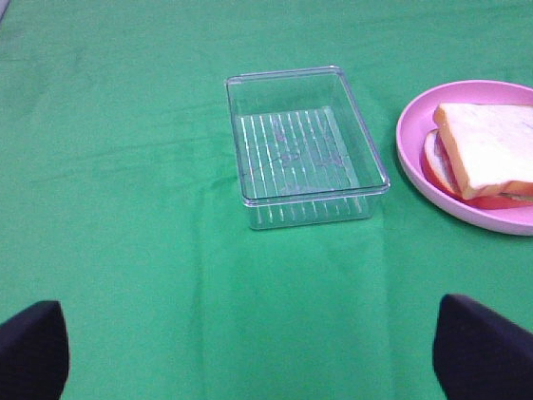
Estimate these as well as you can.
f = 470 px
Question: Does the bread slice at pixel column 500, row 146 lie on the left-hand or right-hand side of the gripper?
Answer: Right

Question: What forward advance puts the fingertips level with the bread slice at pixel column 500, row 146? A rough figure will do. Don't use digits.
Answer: Fourteen inches

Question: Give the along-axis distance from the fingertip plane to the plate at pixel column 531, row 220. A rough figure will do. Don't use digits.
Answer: Twelve inches

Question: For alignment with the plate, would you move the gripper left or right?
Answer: Right

